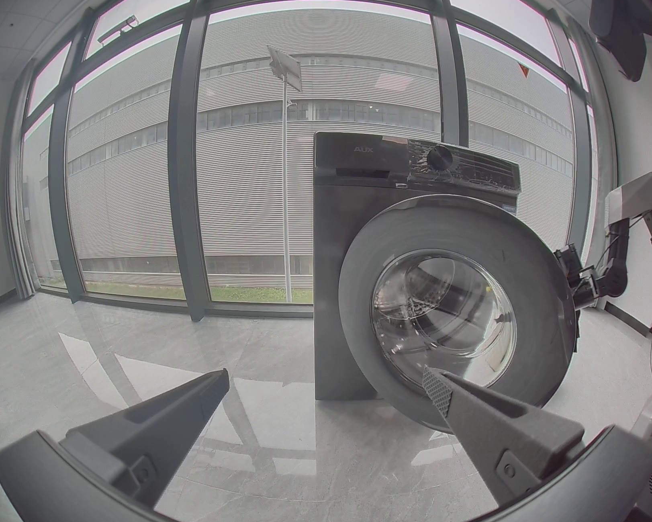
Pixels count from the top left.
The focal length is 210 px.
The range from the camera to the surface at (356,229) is 18.9 in.
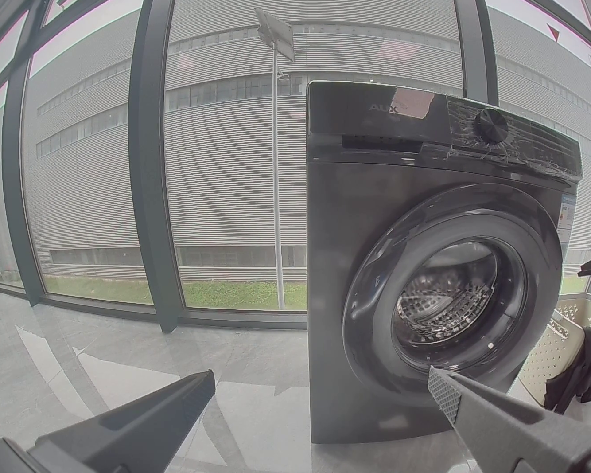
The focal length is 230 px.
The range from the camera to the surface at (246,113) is 36.8 in.
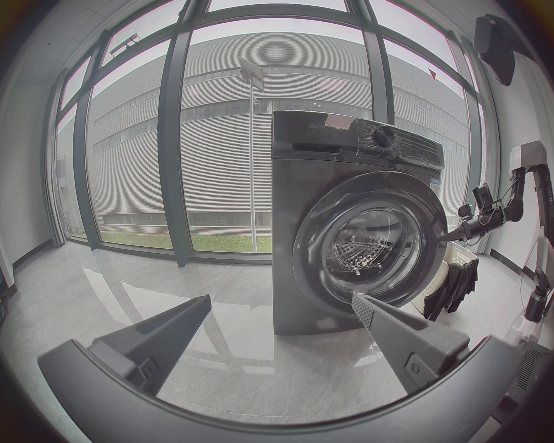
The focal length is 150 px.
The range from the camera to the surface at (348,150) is 13.2 in.
